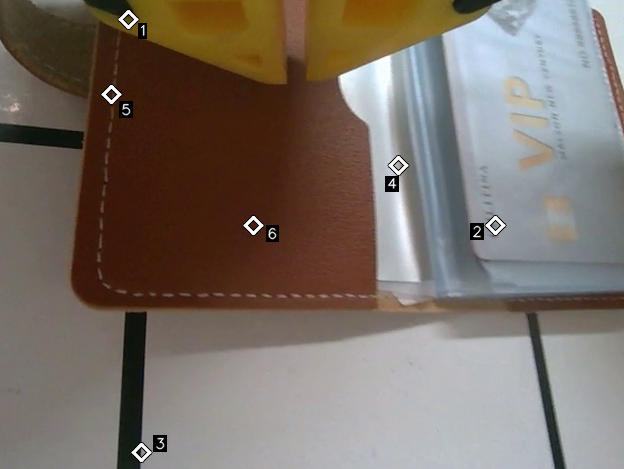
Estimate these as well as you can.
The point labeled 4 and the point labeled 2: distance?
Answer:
Roughly 26 millimeters.
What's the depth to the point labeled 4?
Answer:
It's about 103 millimeters away.
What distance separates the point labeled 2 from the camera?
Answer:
102 millimeters from the camera.
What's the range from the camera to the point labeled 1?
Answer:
Close to 62 millimeters.
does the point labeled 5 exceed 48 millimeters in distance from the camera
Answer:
yes
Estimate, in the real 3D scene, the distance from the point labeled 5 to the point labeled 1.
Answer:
roughly 22 millimeters
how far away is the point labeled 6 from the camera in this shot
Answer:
84 millimeters.
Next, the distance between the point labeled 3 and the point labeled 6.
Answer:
That's roughly 45 millimeters.
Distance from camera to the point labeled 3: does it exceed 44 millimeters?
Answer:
yes
